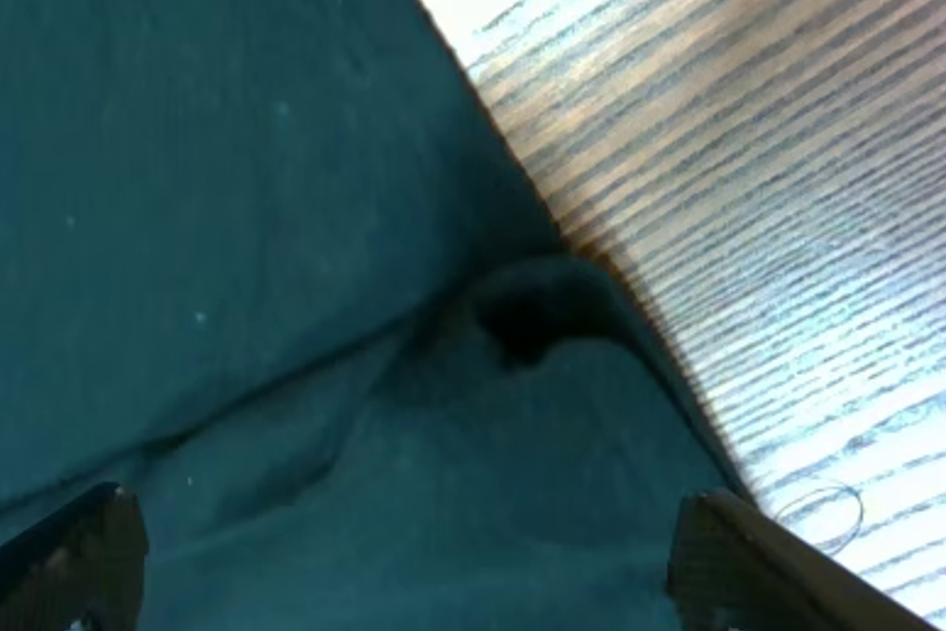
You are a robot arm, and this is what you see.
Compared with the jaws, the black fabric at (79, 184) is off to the left.
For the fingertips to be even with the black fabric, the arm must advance 128 mm.
